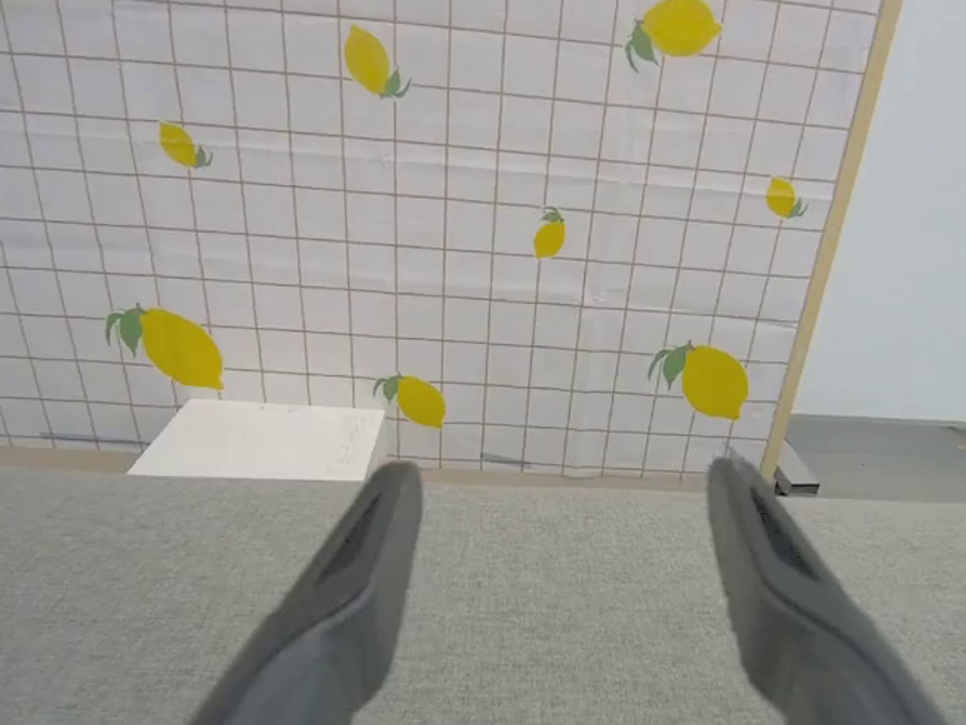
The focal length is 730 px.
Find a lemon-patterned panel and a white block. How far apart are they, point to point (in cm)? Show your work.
Lemon-patterned panel: pixel (255, 194), depth ≈ 72.3 cm
White block: pixel (261, 442), depth ≈ 76.6 cm
Offset across the image ≈ 24.7 cm
Depth offset = 76.6 - 72.3 = 4.3 cm
Straight-line distance = √(offset across the image² + depth offset²) = √(24.7² + 4.3²) = 25.1 cm
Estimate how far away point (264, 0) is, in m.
0.642
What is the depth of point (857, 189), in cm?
92.1
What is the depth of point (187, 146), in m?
0.698
